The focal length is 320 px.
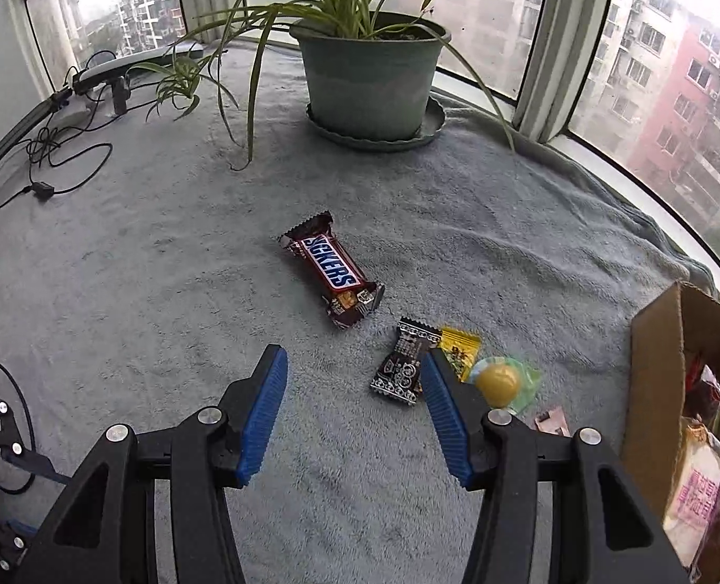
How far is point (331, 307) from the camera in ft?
0.635

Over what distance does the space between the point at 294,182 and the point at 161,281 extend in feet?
0.449

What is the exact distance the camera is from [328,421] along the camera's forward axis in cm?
16.7

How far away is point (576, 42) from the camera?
18.7 centimetres

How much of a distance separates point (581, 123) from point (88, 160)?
2.077 feet

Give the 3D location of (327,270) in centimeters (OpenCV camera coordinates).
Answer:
(-2.0, -1.3, 19.7)

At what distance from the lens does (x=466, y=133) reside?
1.018ft

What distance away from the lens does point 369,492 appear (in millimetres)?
148

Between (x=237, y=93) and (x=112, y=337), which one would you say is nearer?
(x=112, y=337)

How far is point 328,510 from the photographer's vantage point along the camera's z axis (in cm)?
14.2

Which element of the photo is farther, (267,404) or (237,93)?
(237,93)

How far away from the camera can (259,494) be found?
0.144 metres

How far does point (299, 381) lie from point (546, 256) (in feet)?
0.676

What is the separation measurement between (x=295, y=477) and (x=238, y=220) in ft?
0.622

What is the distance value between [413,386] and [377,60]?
23.1 cm

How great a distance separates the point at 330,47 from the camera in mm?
197

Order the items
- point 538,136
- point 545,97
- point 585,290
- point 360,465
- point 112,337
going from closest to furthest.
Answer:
point 360,465 < point 112,337 < point 585,290 < point 545,97 < point 538,136

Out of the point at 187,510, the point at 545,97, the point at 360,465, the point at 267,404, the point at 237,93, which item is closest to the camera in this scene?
the point at 187,510

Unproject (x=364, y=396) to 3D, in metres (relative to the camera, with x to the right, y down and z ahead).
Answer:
(0.003, 0.059, 0.175)

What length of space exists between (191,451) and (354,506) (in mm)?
118

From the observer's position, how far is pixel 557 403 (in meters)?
0.171

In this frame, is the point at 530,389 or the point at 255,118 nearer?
the point at 530,389

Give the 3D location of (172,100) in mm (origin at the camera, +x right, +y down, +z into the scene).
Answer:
(-276, -279, 358)
